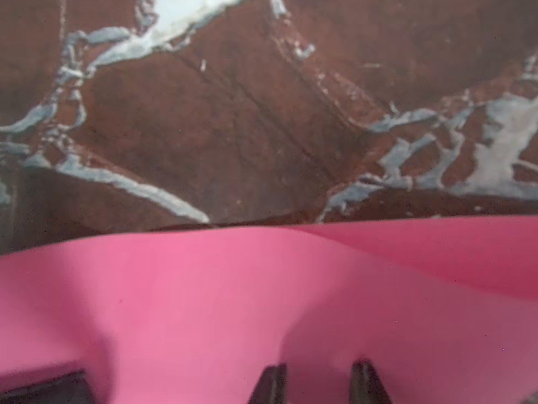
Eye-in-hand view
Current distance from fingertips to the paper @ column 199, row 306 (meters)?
0.036

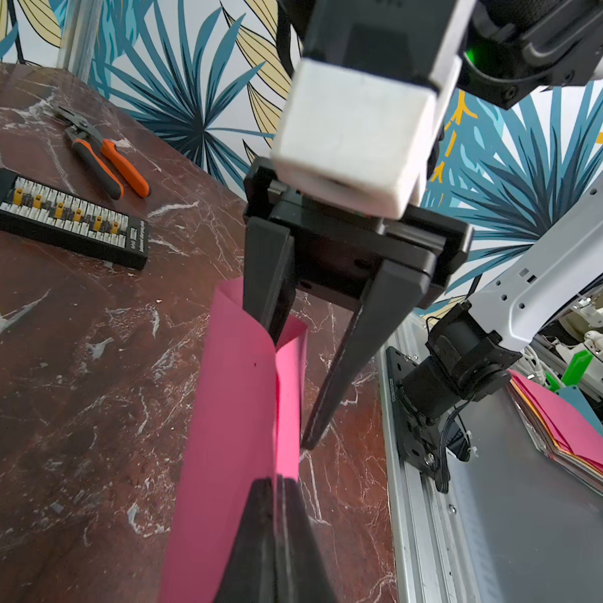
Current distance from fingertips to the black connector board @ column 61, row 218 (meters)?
0.336

